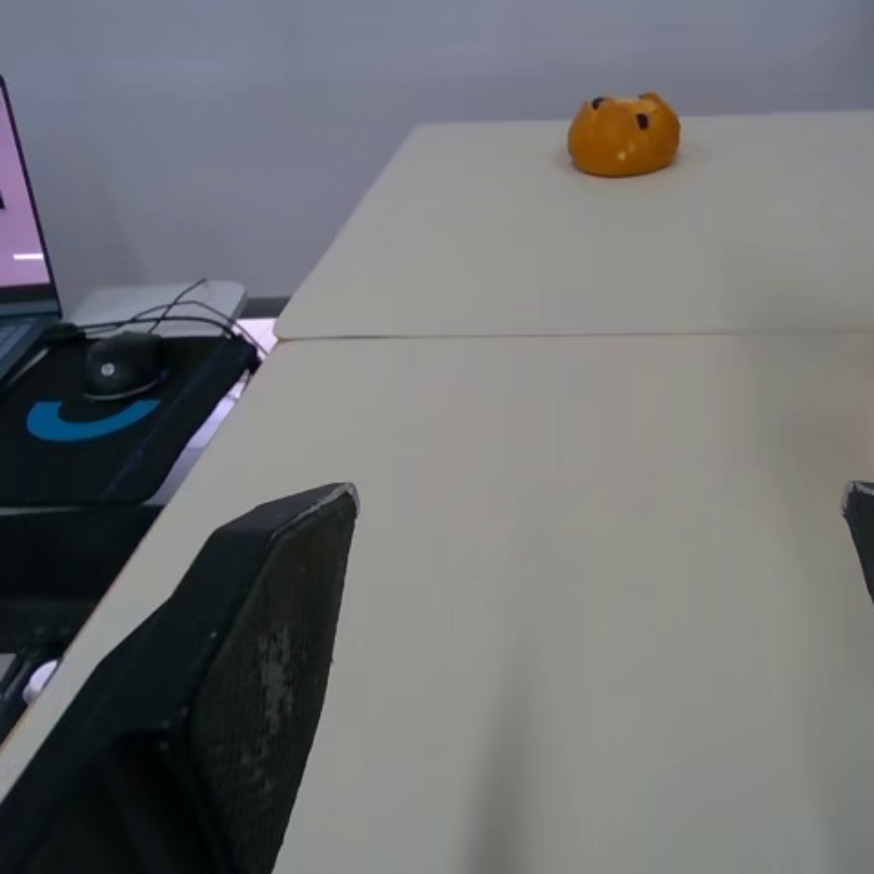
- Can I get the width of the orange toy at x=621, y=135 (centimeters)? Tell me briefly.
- For the orange toy at x=621, y=135, the width is 5.4 centimeters.
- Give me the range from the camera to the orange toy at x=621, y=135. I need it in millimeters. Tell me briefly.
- The z-distance from the camera to the orange toy at x=621, y=135 is 513 millimeters.
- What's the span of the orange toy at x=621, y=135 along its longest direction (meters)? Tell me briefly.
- The length of the orange toy at x=621, y=135 is about 0.083 meters.
